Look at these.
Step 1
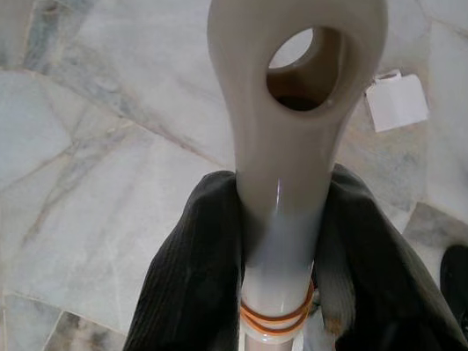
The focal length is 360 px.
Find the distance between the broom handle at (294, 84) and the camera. Approximately 70 mm
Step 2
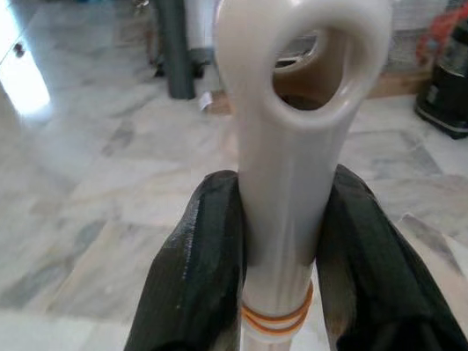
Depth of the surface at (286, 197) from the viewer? Approximately 73 mm
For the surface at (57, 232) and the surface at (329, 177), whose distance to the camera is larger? The surface at (57, 232)
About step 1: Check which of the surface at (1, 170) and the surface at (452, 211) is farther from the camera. The surface at (1, 170)
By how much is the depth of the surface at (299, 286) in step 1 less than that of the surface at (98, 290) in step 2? 863 mm
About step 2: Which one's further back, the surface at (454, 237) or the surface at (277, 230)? The surface at (454, 237)
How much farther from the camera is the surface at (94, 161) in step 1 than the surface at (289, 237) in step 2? 635 mm
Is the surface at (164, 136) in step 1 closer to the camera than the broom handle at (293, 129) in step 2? No
